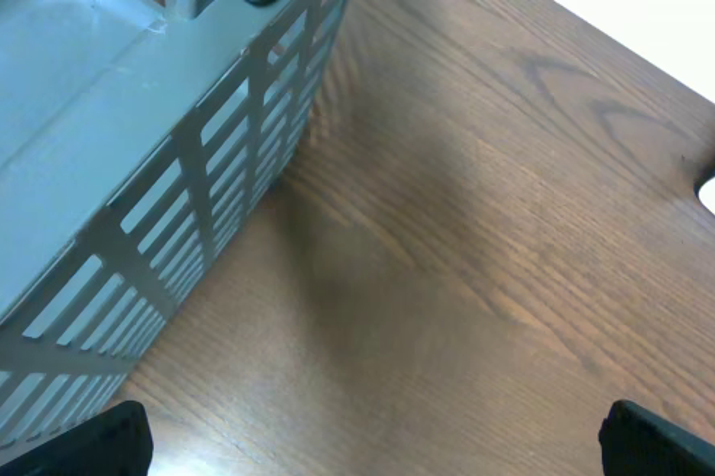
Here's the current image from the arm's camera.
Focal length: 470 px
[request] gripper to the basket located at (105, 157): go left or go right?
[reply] Hmm, left.
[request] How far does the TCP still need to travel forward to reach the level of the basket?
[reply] It's 4.2 centimeters.
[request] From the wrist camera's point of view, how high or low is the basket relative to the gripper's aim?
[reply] Offset is 4.5 centimeters up.
